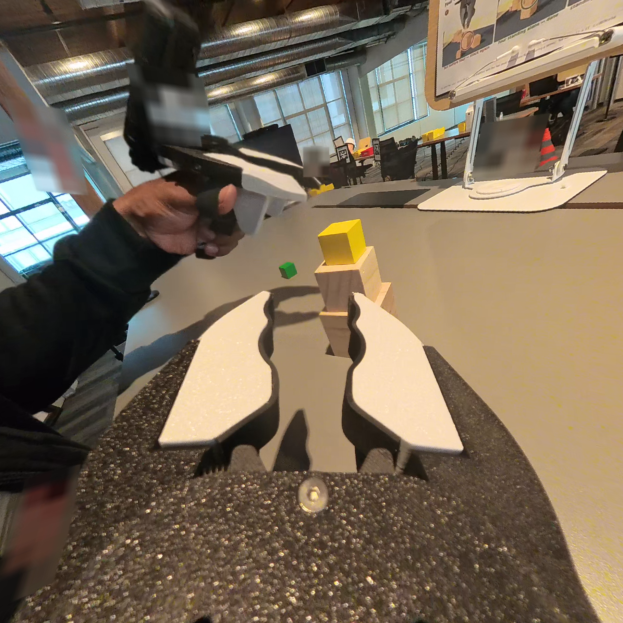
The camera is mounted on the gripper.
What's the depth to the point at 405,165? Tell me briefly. Close to 312.3 cm.
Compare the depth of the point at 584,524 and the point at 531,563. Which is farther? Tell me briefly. The point at 584,524 is further.
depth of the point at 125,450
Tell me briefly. It's about 5.9 cm away.
